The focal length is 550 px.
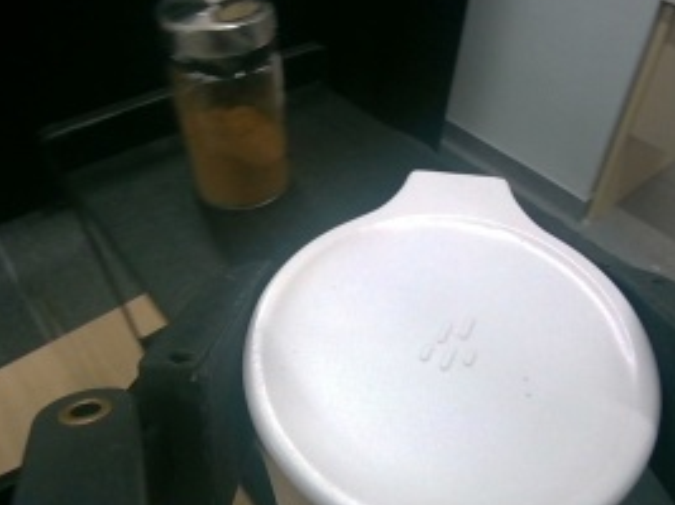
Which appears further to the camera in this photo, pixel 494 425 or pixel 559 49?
pixel 559 49

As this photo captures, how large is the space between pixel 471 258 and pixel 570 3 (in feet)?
5.47

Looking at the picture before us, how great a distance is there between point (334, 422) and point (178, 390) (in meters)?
0.02

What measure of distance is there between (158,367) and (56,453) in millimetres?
15

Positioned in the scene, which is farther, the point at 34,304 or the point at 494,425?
the point at 34,304

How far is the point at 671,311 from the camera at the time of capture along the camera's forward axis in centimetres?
8.3

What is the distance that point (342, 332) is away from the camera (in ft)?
0.29

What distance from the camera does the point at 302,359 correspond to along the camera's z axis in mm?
85

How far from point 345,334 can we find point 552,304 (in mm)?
35

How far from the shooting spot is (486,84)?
6.121 feet

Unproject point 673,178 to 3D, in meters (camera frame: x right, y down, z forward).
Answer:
(1.247, -0.278, 1.936)

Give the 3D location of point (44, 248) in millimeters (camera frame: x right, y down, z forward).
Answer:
(-877, -10, 1731)

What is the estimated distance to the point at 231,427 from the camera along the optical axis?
83 millimetres

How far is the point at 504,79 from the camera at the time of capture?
179.5 centimetres

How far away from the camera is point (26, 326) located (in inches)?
60.18

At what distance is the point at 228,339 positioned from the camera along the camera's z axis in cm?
8.5

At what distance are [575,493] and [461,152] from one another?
2136mm

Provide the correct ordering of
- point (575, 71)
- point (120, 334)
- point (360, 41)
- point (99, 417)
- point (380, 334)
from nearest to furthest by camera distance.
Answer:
point (99, 417) < point (380, 334) < point (120, 334) < point (360, 41) < point (575, 71)

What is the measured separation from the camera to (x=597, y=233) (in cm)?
176.6

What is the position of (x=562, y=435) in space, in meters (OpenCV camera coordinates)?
(0.032, 0.026, 0.074)

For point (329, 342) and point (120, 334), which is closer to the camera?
point (329, 342)

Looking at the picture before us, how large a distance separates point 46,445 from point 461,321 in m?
0.06

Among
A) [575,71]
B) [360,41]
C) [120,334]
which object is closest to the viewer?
[120,334]
